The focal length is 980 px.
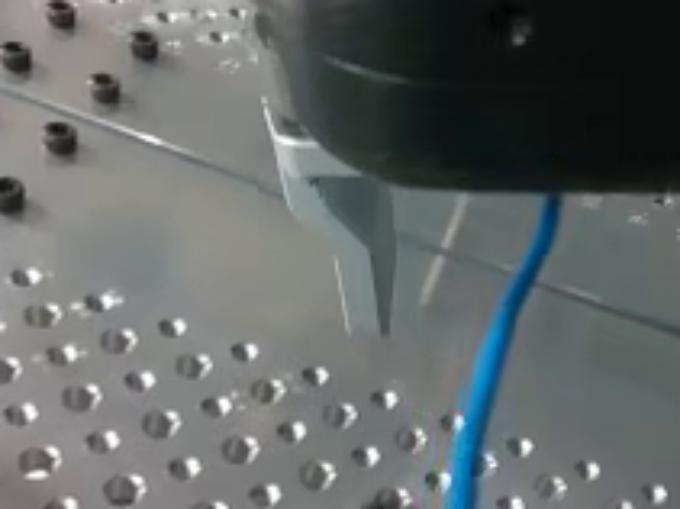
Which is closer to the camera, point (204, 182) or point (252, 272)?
point (252, 272)

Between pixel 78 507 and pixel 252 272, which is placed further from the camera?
pixel 252 272

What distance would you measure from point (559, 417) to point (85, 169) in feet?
0.526

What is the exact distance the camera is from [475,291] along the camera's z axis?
30.8 centimetres

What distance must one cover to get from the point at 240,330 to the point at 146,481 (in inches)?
2.09

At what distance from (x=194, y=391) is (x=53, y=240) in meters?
0.064

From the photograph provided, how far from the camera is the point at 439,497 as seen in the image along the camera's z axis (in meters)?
0.250

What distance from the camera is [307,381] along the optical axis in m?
0.269

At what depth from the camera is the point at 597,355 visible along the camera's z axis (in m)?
0.299

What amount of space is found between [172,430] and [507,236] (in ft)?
0.444

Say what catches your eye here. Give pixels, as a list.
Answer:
- thin blue cable (488, 388)

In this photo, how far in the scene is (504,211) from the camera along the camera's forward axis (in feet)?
1.118

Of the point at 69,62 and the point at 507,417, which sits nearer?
the point at 507,417

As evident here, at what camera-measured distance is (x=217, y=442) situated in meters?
0.250

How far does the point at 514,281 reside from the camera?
30.8 cm

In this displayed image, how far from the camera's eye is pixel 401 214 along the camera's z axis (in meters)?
0.326

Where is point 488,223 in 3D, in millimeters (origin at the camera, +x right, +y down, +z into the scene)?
(51, -11, 333)

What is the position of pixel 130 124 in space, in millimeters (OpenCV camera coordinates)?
(-67, -42, 330)
